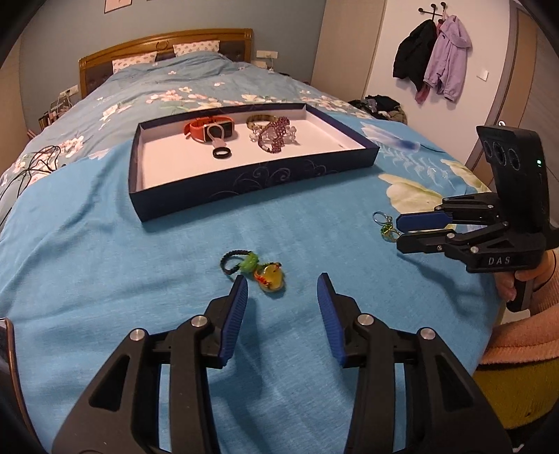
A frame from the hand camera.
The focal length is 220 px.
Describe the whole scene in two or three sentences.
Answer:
In a bedroom, a dark-rimmed tray with a light interior sits on a blue floral bedspread, holding several bands and beaded items. Small colorful beaded items lie on the bedspread outside the tray, and a person at the right holds a black gripper with blue-tipped jaws. In the background are a wooden headboard and clothes hanging from hooks on a white door or wall.
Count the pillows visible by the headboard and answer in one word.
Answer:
Two
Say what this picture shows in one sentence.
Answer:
A bed with a blue floral cover holds a dark-rimmed tray of jewelry-like items, with more small beaded items lying outside it near black grippers.
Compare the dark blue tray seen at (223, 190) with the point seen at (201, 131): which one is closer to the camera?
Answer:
The dark blue tray.
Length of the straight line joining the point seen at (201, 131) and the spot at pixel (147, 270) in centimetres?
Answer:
19.8 cm.
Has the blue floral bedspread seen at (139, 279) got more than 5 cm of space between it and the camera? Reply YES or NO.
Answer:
YES.
